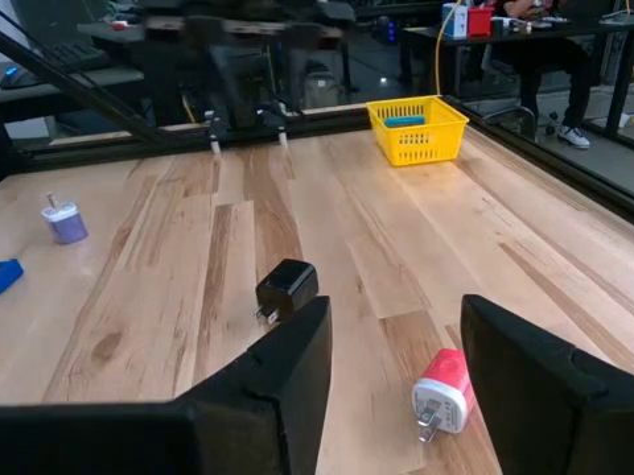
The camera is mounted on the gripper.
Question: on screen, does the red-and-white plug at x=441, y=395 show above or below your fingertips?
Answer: In the photo, the red-and-white plug at x=441, y=395 is below the fingertips.

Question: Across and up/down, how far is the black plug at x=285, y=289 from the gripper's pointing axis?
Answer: To center the black plug at x=285, y=289 on the tool axis, the gripper moves 66 mm left and 87 mm down.

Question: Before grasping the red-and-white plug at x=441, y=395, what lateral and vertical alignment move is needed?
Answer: Move the gripper 31 mm right and 98 mm down.

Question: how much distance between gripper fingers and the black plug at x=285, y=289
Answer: Roughly 211 mm.

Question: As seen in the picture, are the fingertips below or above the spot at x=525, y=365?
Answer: In the picture, the fingertips are above the spot at x=525, y=365.

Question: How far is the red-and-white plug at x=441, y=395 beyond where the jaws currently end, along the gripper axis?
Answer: 82 mm or so.

